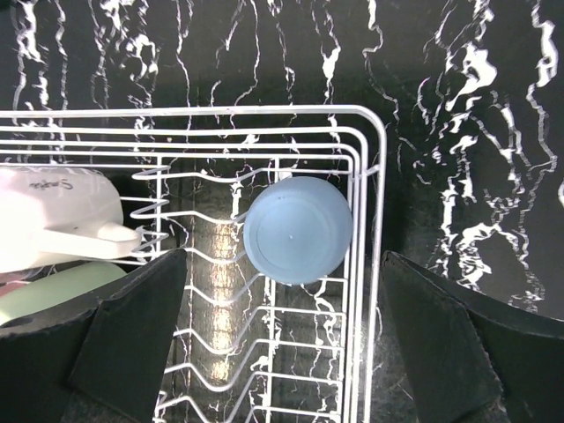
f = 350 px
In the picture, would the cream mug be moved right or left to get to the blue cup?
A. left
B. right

B. right

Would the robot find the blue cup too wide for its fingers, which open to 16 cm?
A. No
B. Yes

A. No

